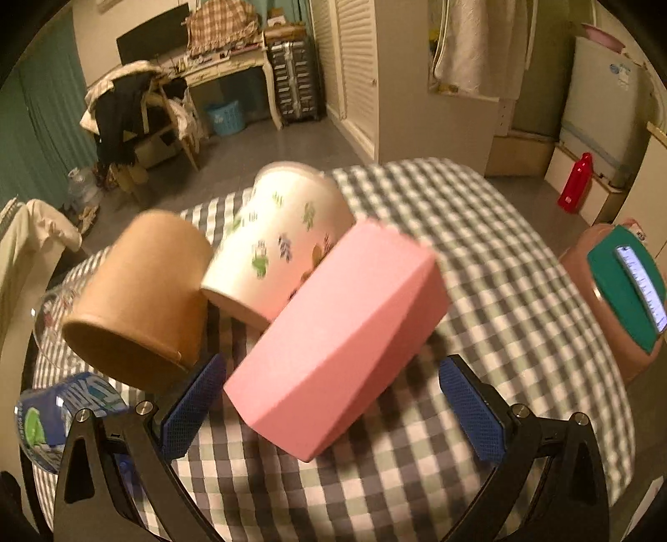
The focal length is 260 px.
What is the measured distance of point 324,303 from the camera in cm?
9.5

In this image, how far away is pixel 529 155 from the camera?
1.037 metres

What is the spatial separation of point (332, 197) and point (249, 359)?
0.095 meters

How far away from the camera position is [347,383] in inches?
3.35

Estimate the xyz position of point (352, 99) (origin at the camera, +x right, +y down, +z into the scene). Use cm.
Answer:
(10.5, -99.5, 116.3)

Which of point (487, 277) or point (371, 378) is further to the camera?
point (487, 277)

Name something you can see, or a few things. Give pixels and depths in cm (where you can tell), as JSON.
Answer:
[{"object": "white flowered cup", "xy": [284, 238], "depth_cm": 12.3}, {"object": "pink faceted cup", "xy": [342, 334], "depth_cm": 8.8}, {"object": "phone", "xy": [642, 288]}, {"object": "brown paper cup", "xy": [138, 292], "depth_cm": 9.0}]

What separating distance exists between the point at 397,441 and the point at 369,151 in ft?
3.994

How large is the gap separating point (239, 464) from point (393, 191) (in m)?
0.240

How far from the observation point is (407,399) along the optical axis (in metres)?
0.120

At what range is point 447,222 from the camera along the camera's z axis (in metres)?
0.194

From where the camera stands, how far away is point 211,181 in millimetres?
1347

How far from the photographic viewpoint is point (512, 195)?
1.040m

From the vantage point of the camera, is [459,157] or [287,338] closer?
[287,338]

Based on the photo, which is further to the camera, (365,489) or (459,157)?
(459,157)

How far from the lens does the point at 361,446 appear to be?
0.107 metres

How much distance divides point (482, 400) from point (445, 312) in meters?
0.054

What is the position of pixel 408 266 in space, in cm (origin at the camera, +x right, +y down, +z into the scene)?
(2.9, -0.5, 9.6)
